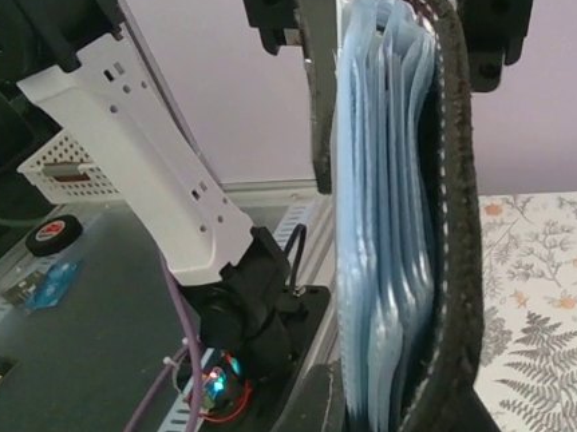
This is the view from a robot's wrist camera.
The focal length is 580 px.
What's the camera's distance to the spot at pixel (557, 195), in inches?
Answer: Roughly 24.7 in.
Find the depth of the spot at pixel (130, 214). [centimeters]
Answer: I'd estimate 93.1 cm.
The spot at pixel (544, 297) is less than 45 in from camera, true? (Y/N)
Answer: Y.
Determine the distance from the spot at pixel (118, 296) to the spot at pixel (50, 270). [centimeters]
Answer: Around 15.8 cm, point to point.
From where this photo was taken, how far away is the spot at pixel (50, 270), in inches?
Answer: Roughly 34.3 in.
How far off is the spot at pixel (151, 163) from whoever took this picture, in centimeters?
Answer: Approximately 42.5 cm.
